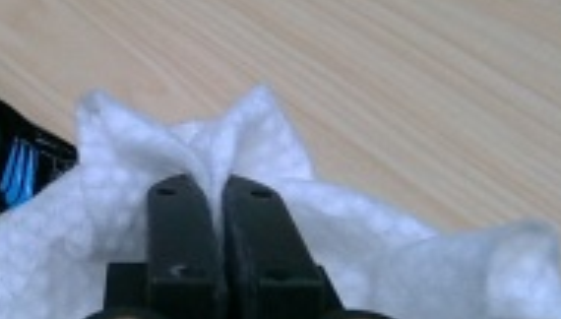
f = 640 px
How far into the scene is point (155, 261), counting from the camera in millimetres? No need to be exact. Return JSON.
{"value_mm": 76}
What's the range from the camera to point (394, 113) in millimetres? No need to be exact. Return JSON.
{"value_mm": 252}
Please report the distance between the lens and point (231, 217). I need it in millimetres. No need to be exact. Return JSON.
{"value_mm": 92}
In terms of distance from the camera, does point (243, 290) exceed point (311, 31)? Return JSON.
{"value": false}
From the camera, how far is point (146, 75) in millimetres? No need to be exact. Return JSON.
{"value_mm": 245}
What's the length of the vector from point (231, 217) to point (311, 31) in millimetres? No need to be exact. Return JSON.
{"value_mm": 199}
